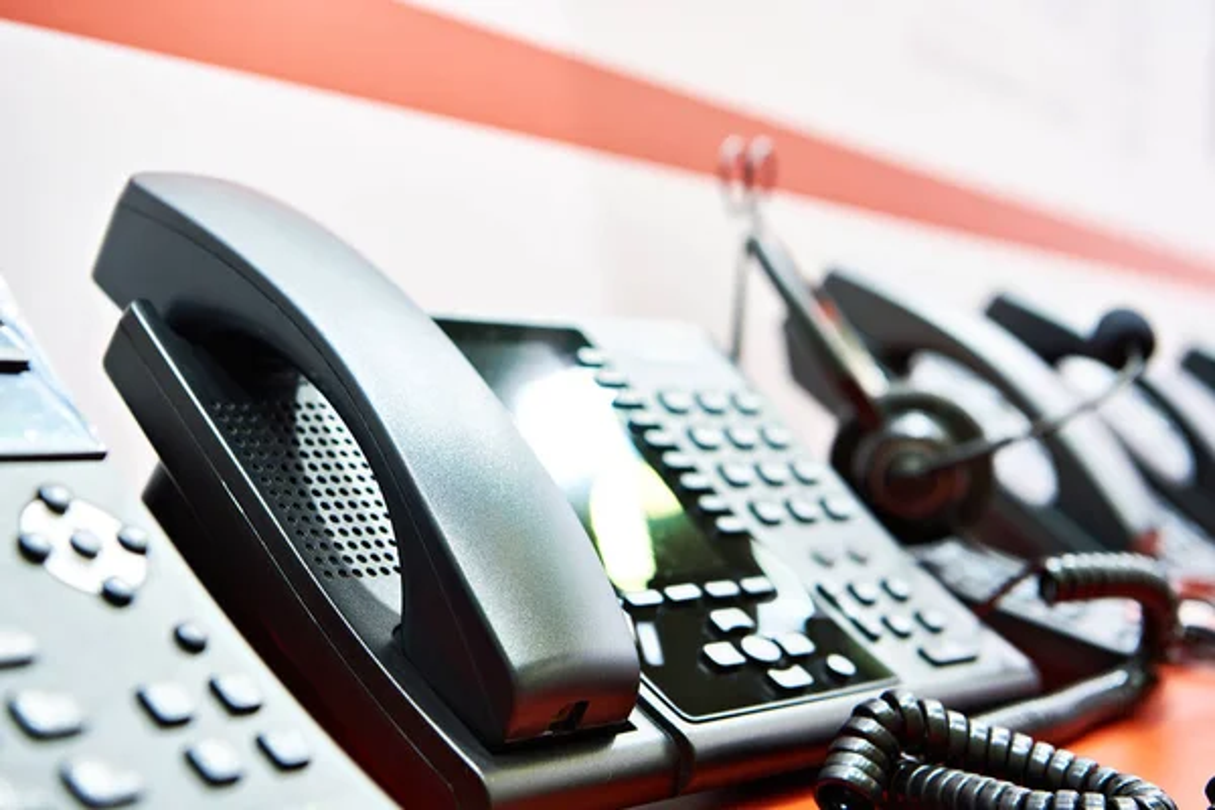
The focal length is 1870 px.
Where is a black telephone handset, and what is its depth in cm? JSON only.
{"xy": [416, 442], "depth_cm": 45.1}
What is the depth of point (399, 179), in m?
0.703
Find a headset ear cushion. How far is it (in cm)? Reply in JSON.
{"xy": [892, 442], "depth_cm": 70.1}
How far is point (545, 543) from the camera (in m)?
0.450
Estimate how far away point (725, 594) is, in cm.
52.2
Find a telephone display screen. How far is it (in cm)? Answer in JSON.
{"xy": [590, 454], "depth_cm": 55.3}
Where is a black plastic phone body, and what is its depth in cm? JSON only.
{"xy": [349, 582], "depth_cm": 45.6}
